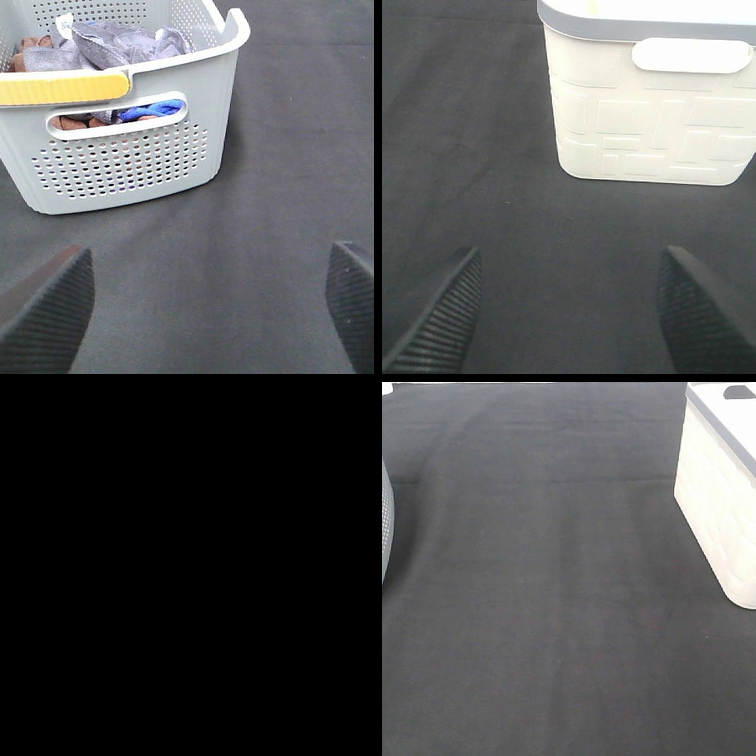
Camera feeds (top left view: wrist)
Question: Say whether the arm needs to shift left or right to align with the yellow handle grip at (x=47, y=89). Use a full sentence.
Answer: The yellow handle grip at (x=47, y=89) is positioned to the gripper's left.

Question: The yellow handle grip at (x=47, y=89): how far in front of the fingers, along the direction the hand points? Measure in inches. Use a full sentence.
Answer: In the pointing direction, the distance still to close between the jaws and the yellow handle grip at (x=47, y=89) is 7.6 inches.

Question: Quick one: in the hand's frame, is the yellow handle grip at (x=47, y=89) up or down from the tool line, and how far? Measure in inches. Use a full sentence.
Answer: The vertical component of the yellow handle grip at (x=47, y=89)'s offset from the gripper axis, in the wrist image, is 1.0 inches up.

